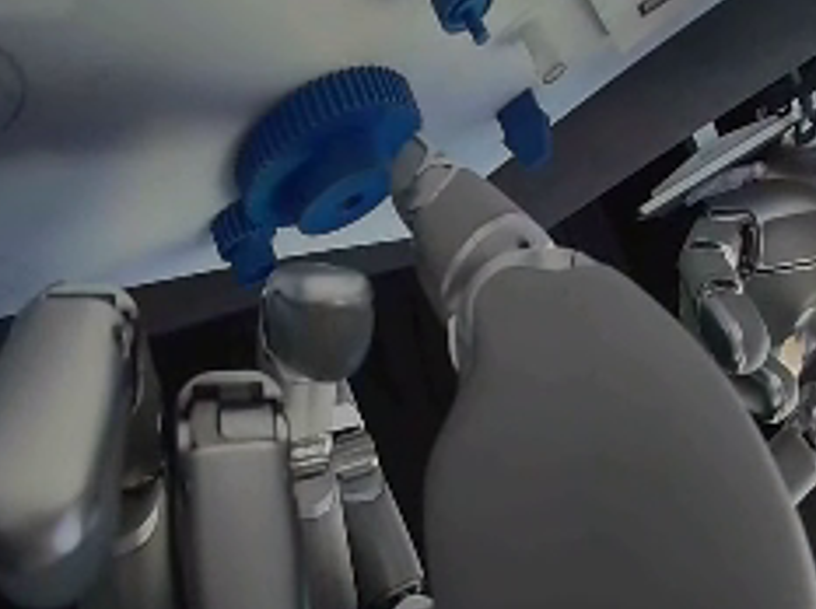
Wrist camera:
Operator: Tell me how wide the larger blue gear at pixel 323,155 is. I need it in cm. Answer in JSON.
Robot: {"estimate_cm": 5.6}
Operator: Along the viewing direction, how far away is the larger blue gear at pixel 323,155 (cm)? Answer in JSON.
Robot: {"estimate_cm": 12.5}
